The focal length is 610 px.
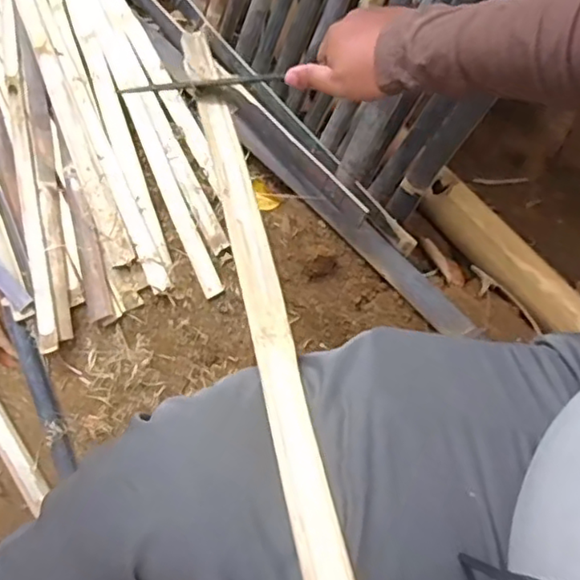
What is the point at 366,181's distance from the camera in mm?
967

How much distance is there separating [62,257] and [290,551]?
0.663 metres

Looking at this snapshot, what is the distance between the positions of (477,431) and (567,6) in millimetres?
303

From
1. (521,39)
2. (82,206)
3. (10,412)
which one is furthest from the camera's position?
(82,206)

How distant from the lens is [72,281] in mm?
916

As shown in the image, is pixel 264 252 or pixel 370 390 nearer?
pixel 370 390

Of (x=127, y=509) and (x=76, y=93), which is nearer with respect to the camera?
(x=127, y=509)

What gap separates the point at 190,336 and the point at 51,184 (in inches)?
14.04

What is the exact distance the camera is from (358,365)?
0.455m

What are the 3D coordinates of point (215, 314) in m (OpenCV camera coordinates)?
(-0.115, 0.036, 0.917)

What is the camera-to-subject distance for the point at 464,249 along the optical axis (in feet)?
3.127

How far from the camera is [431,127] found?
0.814m

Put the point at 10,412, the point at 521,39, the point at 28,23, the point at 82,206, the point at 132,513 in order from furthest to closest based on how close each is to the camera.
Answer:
1. the point at 28,23
2. the point at 82,206
3. the point at 10,412
4. the point at 521,39
5. the point at 132,513

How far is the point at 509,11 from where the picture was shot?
474mm

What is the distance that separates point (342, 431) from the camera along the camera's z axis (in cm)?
43.1

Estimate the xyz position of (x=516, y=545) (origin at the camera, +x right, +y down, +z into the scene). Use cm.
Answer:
(12.9, 14.8, 38.6)

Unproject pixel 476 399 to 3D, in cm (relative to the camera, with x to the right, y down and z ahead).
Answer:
(12.6, 7.5, 44.6)

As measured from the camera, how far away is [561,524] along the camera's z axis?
0.360 m

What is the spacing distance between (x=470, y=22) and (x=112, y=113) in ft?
2.263

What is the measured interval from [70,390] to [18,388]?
78 mm

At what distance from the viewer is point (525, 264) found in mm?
920

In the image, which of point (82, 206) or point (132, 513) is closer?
point (132, 513)

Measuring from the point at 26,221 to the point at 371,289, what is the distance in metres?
0.551
